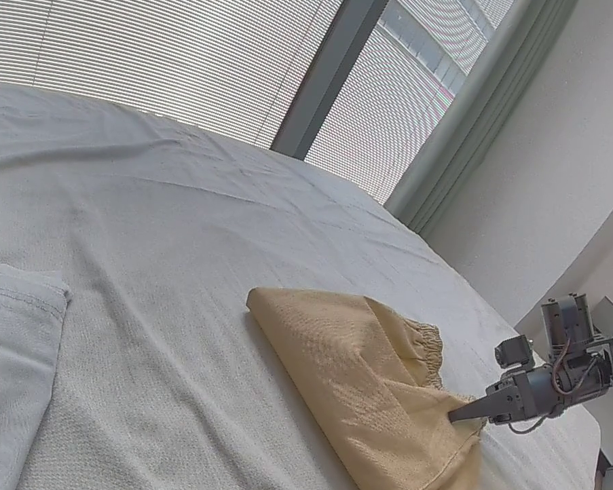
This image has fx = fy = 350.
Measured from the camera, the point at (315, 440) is 26 cm away.
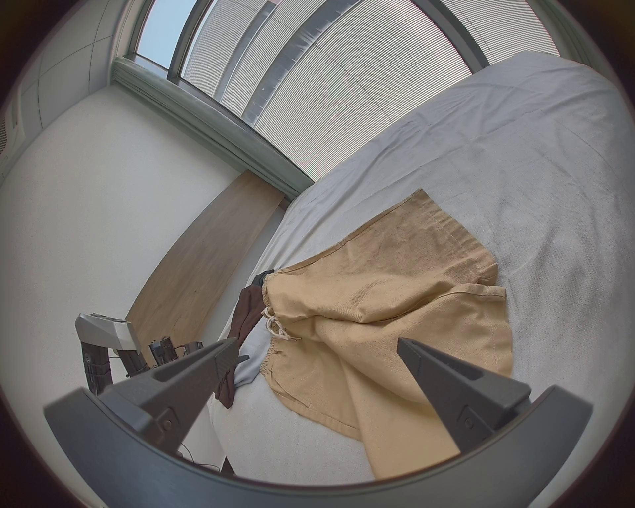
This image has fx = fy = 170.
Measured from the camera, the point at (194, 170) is 103 cm away.
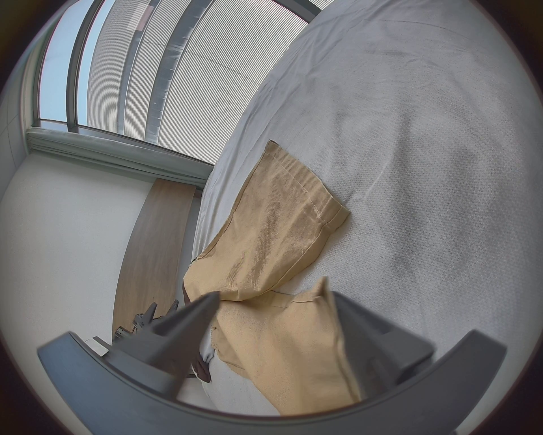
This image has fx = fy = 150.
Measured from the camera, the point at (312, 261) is 14 cm away.
